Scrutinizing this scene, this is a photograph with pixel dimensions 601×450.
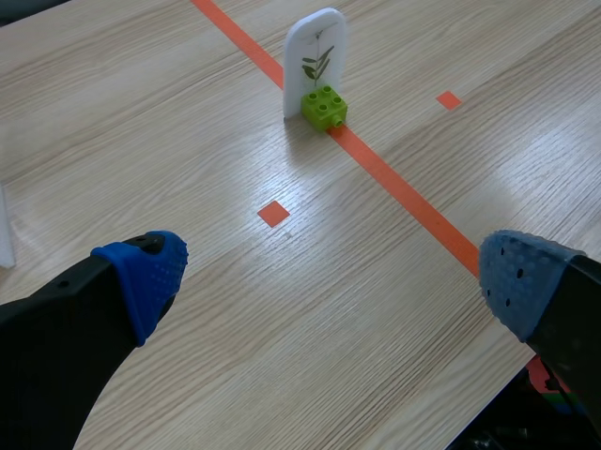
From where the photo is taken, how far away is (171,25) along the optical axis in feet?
1.312

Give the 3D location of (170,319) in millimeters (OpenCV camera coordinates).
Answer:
(-98, 64, 270)

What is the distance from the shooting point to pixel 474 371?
0.255m

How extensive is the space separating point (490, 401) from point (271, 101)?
307mm

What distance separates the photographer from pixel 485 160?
325 millimetres

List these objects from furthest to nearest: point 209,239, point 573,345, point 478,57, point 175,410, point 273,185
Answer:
point 478,57 > point 273,185 > point 209,239 > point 175,410 > point 573,345

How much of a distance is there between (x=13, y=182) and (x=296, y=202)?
0.249 metres

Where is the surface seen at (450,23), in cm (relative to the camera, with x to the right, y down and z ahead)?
(15.8, -22.6, 39.6)

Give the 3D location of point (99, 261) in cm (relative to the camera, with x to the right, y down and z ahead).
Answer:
(-4.6, 0.7, 8.2)

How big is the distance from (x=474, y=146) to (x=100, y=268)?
0.331 metres

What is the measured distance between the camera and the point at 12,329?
0.061m

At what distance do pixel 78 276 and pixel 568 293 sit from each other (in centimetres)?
10.3

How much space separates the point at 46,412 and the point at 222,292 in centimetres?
21.2

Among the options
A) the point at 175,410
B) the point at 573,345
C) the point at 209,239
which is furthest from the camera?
the point at 209,239

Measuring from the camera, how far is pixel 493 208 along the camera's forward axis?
0.306 m

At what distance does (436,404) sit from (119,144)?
33.6cm

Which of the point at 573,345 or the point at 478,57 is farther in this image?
the point at 478,57

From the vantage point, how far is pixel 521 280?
8.8 cm

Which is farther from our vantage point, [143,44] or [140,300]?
[143,44]

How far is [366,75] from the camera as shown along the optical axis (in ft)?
1.204

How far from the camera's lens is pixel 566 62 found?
370 millimetres

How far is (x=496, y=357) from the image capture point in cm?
25.8

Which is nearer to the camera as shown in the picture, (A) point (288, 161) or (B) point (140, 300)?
(B) point (140, 300)
